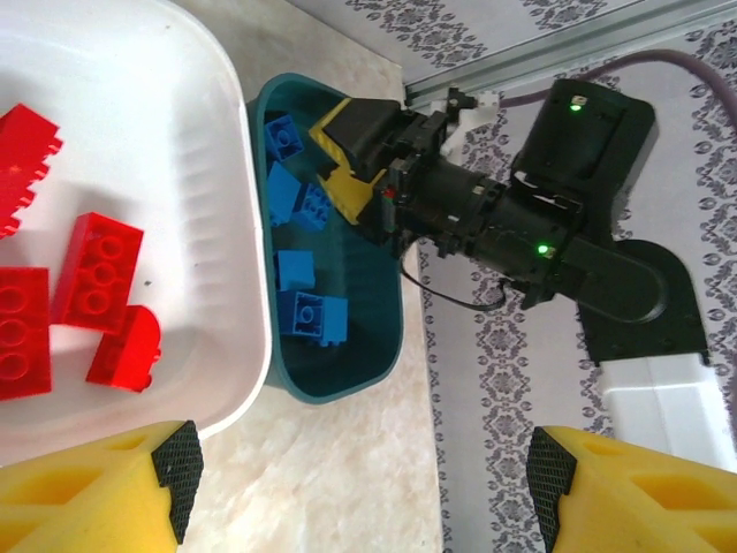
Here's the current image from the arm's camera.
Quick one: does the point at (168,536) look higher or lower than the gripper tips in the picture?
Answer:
Lower
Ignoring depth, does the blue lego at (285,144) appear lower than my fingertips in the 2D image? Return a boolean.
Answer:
False
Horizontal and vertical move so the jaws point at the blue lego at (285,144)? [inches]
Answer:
Left by 2.6 inches / up by 0.3 inches
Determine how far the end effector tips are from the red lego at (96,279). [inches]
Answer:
8.6 inches
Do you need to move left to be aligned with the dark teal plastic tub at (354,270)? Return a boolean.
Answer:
True
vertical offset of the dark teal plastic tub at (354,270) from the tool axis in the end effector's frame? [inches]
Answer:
Down by 4.6 inches
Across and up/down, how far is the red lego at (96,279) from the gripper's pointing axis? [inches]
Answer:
Left by 5.9 inches / down by 1.5 inches
